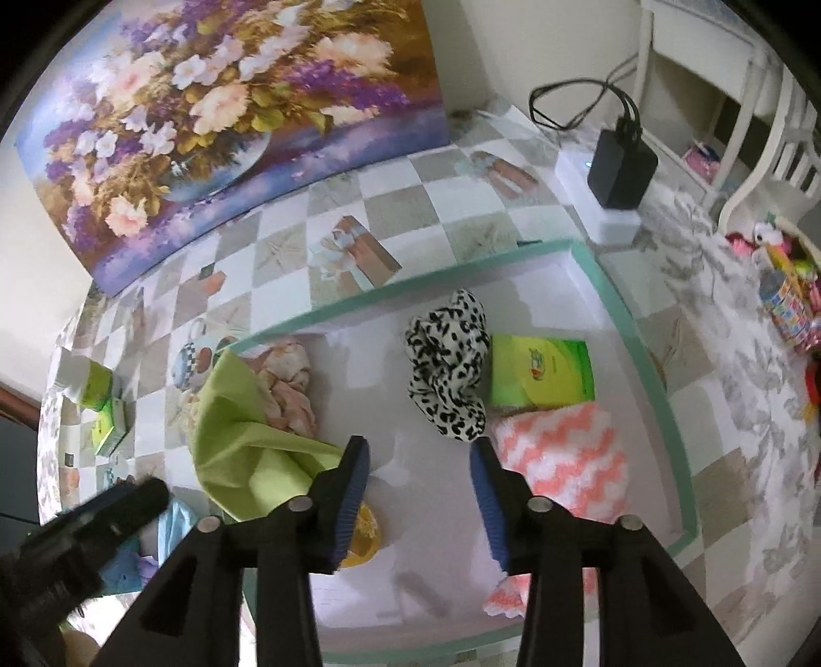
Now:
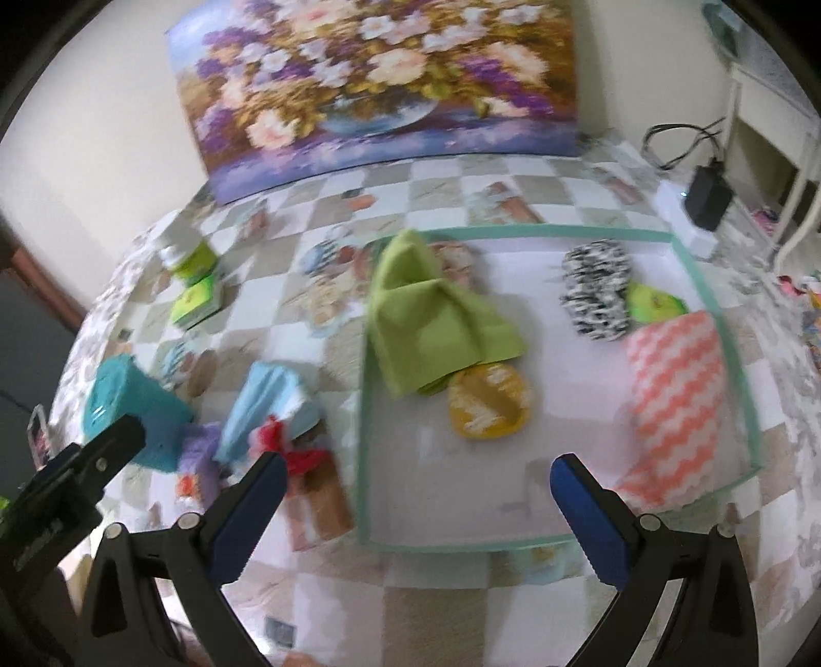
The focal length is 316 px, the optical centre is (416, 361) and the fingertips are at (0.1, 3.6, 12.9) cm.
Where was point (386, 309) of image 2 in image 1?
[208, 471]
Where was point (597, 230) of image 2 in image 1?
[457, 271]
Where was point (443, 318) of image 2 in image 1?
[267, 464]
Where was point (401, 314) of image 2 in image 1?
[225, 471]
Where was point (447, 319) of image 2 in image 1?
[271, 463]
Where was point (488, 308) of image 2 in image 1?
[312, 438]
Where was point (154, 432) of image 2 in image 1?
[113, 567]
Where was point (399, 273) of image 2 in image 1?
[217, 422]
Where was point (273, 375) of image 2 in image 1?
[174, 511]
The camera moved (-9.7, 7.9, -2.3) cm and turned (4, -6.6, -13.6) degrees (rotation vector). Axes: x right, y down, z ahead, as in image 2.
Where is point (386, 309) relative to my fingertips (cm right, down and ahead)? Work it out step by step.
In image 1: (208, 471)
Lens distortion: too large to triangulate
Depth ≈ 17.7 cm
Right of the camera = (x − centre x) × depth / focal length = (386 − 416) × 17.7 / 316 = -1.7 cm
Down from the camera = (y − centre y) × depth / focal length = (309 − 361) × 17.7 / 316 = -2.9 cm
From the fingertips = (right, down, depth) − fingertips = (-1.7, -2.9, 17.7) − (0.1, 3.6, 12.9) = (-1.8, -6.5, 4.8) cm
Between the fingers? no
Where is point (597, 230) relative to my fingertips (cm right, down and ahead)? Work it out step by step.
In image 1: (457, 271)
Lens distortion: too large to triangulate
Depth ≈ 22.8 cm
Right of the camera ≈ 16.0 cm
Down from the camera ≈ -11.6 cm
From the fingertips = (right, down, depth) − fingertips = (16.0, -11.6, 22.8) − (0.1, 3.6, 12.9) = (15.9, -15.2, 9.9) cm
Between the fingers? no
